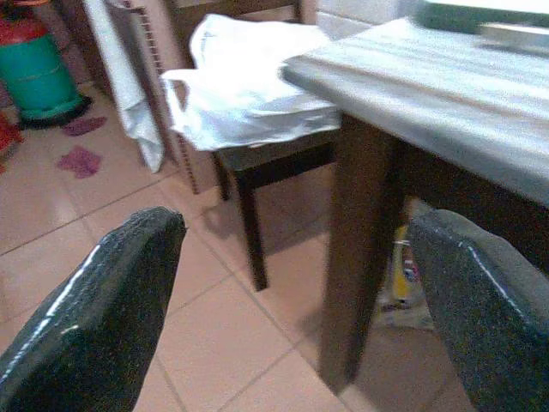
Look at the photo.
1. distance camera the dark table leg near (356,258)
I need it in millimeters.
about 413 mm
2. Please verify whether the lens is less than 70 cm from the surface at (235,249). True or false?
false
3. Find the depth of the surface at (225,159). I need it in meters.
about 0.698 m
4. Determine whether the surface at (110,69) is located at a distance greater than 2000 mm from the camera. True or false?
false
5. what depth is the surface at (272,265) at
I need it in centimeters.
about 99.0 cm
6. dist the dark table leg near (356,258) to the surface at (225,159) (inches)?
about 14.9 in
